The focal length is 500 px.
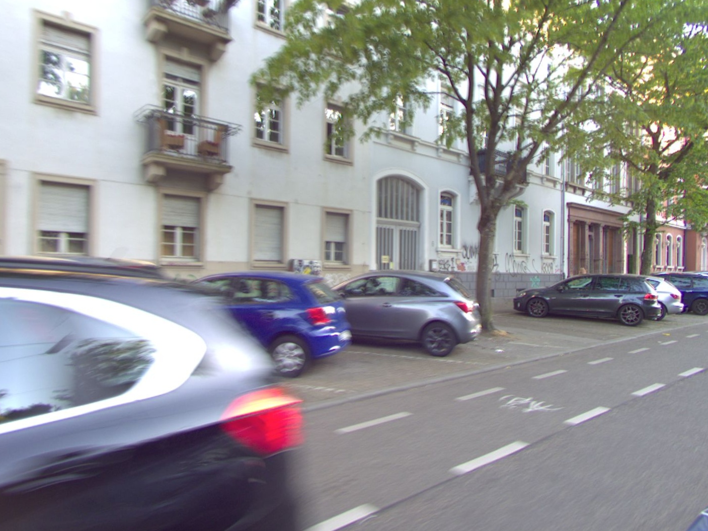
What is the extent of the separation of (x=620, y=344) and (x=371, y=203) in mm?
7815

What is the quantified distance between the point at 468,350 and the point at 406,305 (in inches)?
62.8

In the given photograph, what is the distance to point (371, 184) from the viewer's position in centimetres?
1600

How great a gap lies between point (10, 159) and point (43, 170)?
0.57 metres

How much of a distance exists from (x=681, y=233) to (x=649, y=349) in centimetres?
3234

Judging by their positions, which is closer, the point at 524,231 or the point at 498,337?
the point at 498,337

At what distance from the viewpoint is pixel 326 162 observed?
14667mm

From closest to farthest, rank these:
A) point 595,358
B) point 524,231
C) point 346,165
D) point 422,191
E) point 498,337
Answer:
point 595,358 < point 498,337 < point 346,165 < point 422,191 < point 524,231

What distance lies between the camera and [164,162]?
35.1 feet

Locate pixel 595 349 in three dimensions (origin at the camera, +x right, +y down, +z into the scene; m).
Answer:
(5.06, 1.69, 10.94)

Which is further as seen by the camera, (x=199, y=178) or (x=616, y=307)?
(x=616, y=307)

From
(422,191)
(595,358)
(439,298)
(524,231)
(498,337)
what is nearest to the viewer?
(439,298)

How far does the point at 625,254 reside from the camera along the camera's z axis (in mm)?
30498

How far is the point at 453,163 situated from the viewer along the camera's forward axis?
19.0 meters

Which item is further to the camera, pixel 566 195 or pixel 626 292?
pixel 566 195

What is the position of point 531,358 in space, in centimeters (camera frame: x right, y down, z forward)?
(319, 161, 930)

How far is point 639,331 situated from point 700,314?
816cm

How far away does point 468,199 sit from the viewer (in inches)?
773

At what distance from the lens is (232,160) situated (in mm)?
12527

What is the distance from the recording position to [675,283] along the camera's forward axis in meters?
17.2

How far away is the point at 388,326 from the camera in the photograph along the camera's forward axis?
30.7ft

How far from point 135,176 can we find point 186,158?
146 cm

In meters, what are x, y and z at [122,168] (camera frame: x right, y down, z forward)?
(-5.10, -2.05, 10.66)
